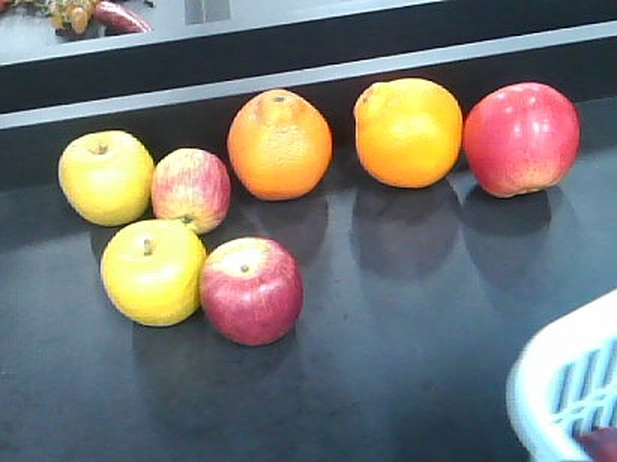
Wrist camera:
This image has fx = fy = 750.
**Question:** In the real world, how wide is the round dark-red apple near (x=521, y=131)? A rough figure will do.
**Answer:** 91 mm

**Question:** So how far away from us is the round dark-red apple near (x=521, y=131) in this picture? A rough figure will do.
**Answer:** 595 mm

